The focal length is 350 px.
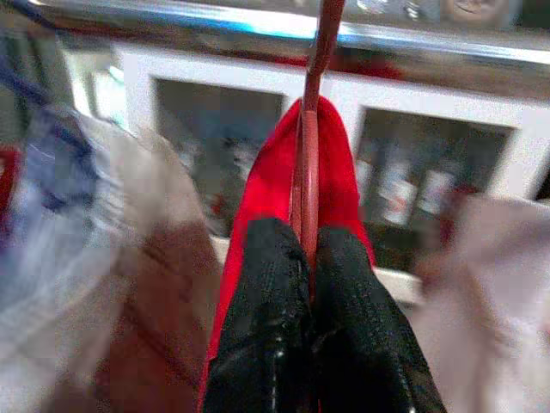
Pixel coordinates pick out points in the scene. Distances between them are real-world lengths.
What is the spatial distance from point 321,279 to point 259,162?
9.5 centimetres

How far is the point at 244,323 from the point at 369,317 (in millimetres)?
22

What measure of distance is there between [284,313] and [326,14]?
0.264ft

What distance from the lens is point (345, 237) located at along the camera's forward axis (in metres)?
0.084

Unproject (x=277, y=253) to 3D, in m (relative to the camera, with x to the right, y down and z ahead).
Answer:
(0.000, 0.011, 0.074)

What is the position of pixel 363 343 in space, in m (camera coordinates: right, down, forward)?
(0.015, 0.024, 0.058)

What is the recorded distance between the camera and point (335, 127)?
6.43 inches

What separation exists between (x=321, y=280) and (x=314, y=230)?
0.017 m

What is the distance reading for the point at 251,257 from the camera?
2.95 inches

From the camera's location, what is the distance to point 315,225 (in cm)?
8.8

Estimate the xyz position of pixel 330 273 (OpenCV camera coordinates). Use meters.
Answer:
(0.011, 0.015, 0.072)

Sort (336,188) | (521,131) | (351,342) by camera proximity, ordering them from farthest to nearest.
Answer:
(521,131) > (336,188) > (351,342)

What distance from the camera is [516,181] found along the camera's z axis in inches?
23.50

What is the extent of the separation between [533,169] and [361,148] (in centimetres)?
28.4

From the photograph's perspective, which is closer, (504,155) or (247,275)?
(247,275)

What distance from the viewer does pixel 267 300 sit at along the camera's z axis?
0.063m

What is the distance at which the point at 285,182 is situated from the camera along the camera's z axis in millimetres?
154

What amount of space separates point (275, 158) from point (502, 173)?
1.948 ft

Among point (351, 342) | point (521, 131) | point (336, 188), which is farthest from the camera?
point (521, 131)

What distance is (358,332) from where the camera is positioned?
60mm

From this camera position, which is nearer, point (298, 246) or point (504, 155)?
point (298, 246)

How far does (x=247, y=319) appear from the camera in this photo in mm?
61

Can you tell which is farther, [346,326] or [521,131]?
[521,131]
